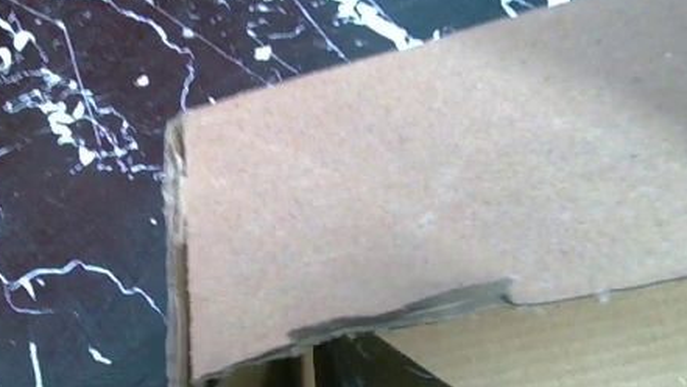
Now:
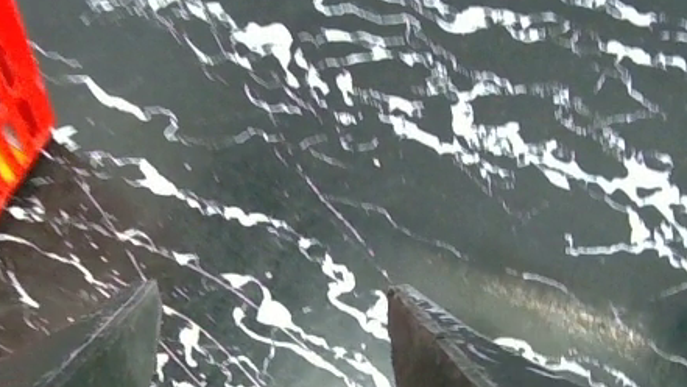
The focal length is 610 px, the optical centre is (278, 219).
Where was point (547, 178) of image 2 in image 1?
out of view
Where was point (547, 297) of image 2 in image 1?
out of view
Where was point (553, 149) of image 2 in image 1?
out of view
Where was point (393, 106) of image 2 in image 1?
out of view
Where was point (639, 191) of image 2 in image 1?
out of view
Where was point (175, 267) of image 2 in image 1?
out of view
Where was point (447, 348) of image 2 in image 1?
on the gripper
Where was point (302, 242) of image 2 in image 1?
out of view
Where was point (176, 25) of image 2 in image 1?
out of view
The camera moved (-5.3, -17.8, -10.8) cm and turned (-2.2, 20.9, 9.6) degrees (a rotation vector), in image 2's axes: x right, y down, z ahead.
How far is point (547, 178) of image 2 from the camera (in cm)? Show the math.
Same point in image 1: out of view, so can't triangulate
Depth by eye ≈ 37.1 cm
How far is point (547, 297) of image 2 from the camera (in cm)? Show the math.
Same point in image 1: out of view, so can't triangulate
Depth by eye ≈ 34.3 cm
